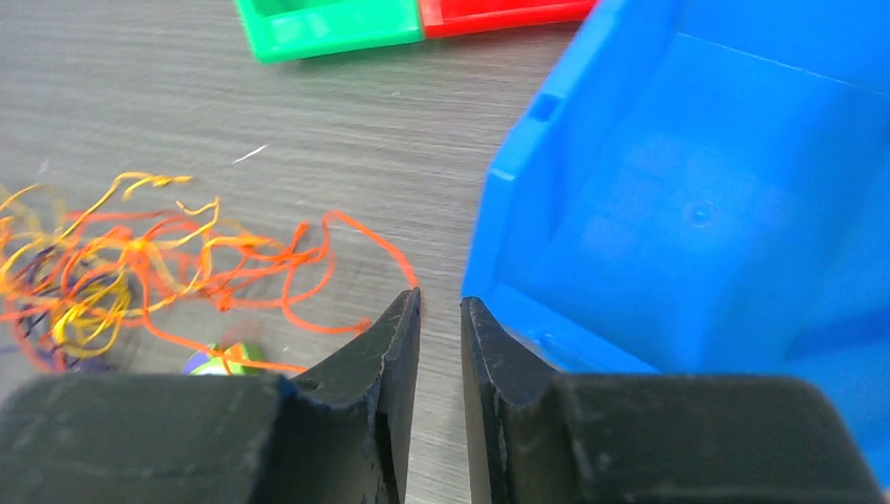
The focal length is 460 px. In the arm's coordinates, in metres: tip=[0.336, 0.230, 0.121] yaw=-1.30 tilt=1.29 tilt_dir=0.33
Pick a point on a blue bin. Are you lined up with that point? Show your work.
Blue bin: at (681, 252)
Going straight down, the gripper lands at: (482, 358)
Gap right in the picture ~ 0.108 m
Gap up in the picture ~ 0.052 m
Picture right, in the arm's axes = (cos(yaw), sin(yaw)) = (cos(-1.30), sin(-1.30)) = (0.267, -0.964)
Picture up, in the arm's axes = (-sin(yaw), cos(yaw)) = (0.964, 0.267)
Move = gap right * picture right + gap up * picture up = 0.108 * (0.267, -0.964) + 0.052 * (0.964, 0.267) = (0.079, -0.090) m
New position = tip + move = (0.336, 0.230) + (0.079, -0.090) = (0.415, 0.140) m
Distance to move = sqrt(0.079**2 + (-0.090)**2) = 0.120 m
Lined up (within 0.02 m)? 0.120 >= 0.02, so no
